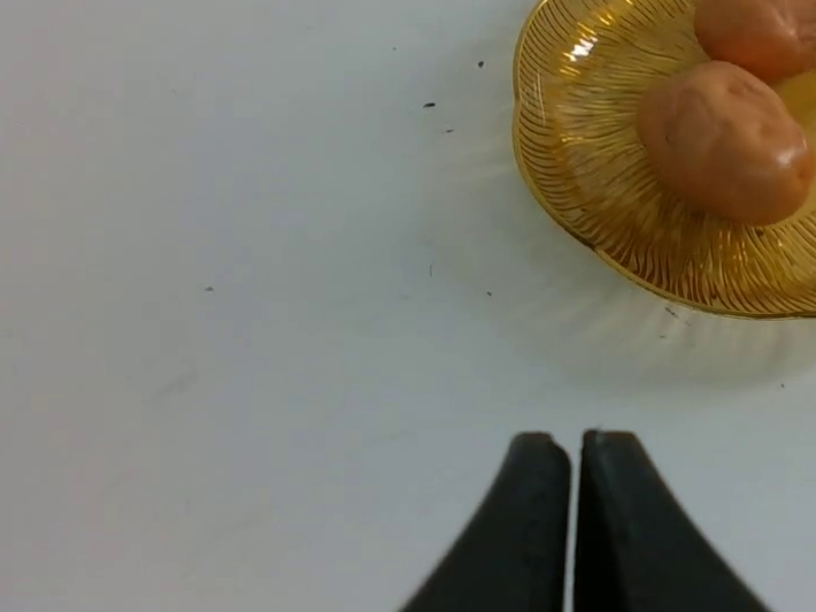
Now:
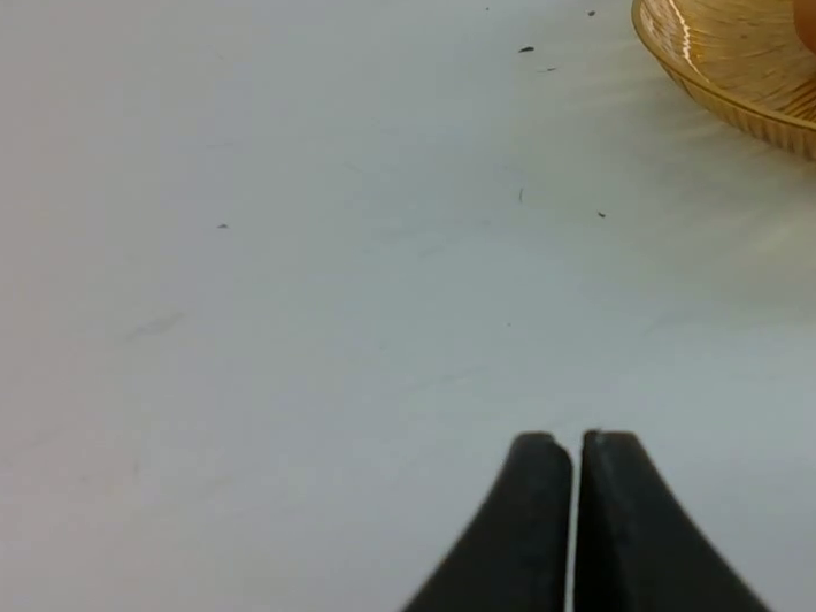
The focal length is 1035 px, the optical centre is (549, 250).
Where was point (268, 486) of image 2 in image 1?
[277, 524]
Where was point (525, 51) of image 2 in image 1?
[428, 106]
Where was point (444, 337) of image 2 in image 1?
[382, 404]
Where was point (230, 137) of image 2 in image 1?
[195, 192]
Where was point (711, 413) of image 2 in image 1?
hidden
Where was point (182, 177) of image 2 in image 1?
[164, 236]
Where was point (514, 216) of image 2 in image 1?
[425, 292]
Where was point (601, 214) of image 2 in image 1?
[487, 293]
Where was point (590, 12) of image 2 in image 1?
[477, 59]
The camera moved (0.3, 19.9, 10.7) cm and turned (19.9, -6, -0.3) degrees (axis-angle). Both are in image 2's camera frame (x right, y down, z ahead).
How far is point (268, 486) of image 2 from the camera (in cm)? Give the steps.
In image 1: (277, 524)
Lens distortion: small
With the camera's turn undone = (277, 524) rotated by (-19.9, 6, 0.3) degrees = (352, 953)
Disparity in y = 953 - 486 = 467 px
Pixels from centre = 953 - 250 = 703 px
Depth = (focal length * move down - pixels from centre * move ahead) / disparity = (1035 * 19.9 - 703 * 10.7) / 467 = (20596.5 - 7522.1) / 467 = 13074.4 / 467 = 28.0 cm
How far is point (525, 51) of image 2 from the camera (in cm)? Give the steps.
In image 1: (428, 106)
Lens distortion: small
With the camera's turn undone = (428, 106) rotated by (-19.9, 6, 0.3) degrees = (537, 469)
Disparity in y = 469 - 51 = 418 px
Pixels from centre = 469 - 250 = 219 px
Depth = (focal length * move down - pixels from centre * move ahead) / disparity = (1035 * 19.9 - 219 * 10.7) / 418 = (20596.5 - 2343.3) / 418 = 18253.2 / 418 = 43.7 cm
